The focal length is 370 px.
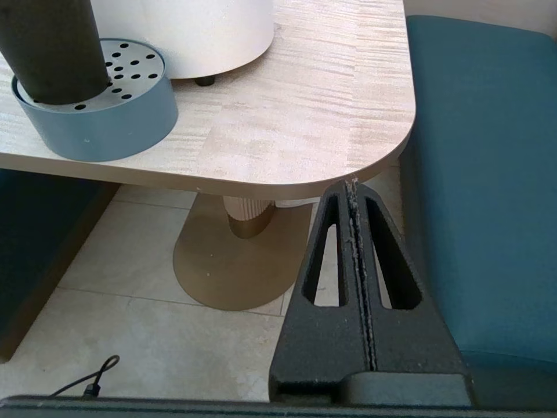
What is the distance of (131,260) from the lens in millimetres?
1051

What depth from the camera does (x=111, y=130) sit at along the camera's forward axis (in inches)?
11.89

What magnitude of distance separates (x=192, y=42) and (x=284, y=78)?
0.323 ft

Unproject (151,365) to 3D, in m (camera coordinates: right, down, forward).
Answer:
(-0.286, 0.354, 0.868)

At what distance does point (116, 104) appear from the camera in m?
0.295

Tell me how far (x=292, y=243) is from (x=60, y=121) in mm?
812

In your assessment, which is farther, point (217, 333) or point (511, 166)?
point (217, 333)

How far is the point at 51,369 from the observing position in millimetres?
878

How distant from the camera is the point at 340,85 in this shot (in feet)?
1.261

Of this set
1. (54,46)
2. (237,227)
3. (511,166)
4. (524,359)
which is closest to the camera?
(54,46)

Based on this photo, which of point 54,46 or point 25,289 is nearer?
point 54,46

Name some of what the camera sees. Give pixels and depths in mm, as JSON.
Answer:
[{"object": "cup", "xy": [43, 50], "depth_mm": 266}]

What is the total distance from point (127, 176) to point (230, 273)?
28.06 inches

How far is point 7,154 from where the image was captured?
33.6cm

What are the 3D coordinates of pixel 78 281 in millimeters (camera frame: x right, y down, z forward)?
(-520, 189, 1021)

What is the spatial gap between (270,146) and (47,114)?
6.51 inches

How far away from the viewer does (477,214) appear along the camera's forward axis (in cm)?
59.4

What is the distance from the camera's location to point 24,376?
2.866 ft
